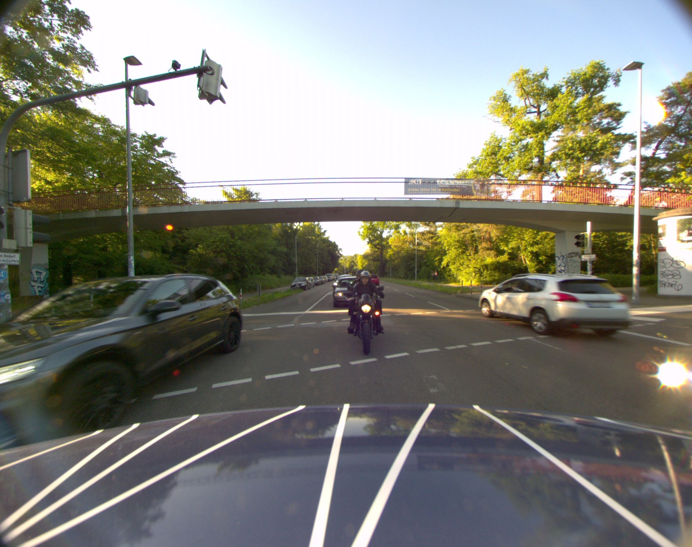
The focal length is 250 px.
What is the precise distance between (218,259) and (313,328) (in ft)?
52.0

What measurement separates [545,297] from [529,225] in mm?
11693

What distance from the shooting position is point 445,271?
109ft

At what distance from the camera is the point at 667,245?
11.6m

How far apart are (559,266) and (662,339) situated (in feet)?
49.3

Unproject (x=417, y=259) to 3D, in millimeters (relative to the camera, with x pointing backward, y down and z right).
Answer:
(-47127, -2622, 13444)

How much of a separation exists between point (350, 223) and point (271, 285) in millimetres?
16047

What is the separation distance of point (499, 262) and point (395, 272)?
161 ft

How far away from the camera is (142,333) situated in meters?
3.12

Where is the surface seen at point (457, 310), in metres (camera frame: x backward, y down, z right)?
(-11.32, 1.67, 5.06)

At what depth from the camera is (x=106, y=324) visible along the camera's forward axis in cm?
317

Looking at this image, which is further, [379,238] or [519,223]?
[379,238]

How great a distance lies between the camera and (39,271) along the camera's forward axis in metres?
16.7

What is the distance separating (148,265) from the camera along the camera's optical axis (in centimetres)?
2026

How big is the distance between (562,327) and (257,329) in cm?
819

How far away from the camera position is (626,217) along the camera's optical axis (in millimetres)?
14370

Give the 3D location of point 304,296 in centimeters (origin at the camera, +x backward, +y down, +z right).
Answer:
(-2072, 188, -339)

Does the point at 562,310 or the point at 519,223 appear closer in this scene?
the point at 562,310

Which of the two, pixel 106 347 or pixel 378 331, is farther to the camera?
pixel 378 331

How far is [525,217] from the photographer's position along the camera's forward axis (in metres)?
15.2

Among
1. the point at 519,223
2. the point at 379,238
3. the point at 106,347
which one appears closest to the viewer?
the point at 106,347

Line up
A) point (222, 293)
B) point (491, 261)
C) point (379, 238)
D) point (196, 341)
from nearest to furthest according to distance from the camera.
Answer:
point (196, 341) → point (222, 293) → point (491, 261) → point (379, 238)

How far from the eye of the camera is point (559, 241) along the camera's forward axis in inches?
648
